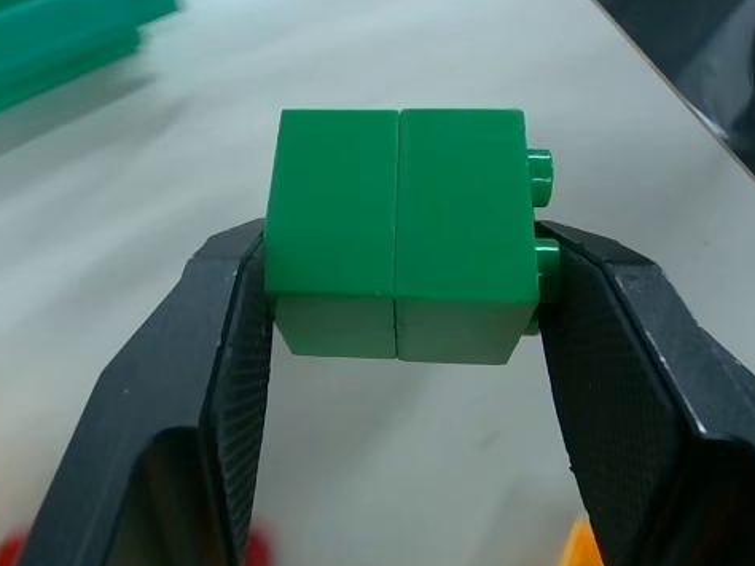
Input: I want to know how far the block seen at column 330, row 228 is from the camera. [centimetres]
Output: About 9.2cm from the camera.
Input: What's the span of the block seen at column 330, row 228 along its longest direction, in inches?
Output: close to 1.6in
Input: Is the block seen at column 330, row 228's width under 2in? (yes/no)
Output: yes
